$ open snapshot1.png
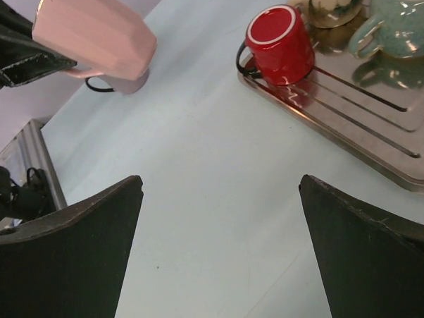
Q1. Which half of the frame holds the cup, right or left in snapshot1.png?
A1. left

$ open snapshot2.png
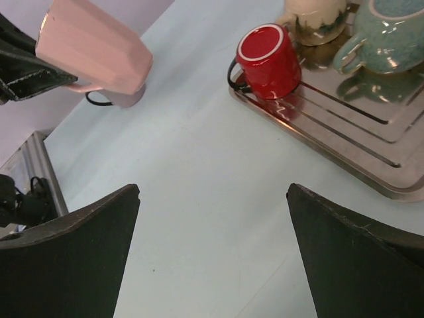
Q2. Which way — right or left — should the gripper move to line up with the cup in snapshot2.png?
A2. left

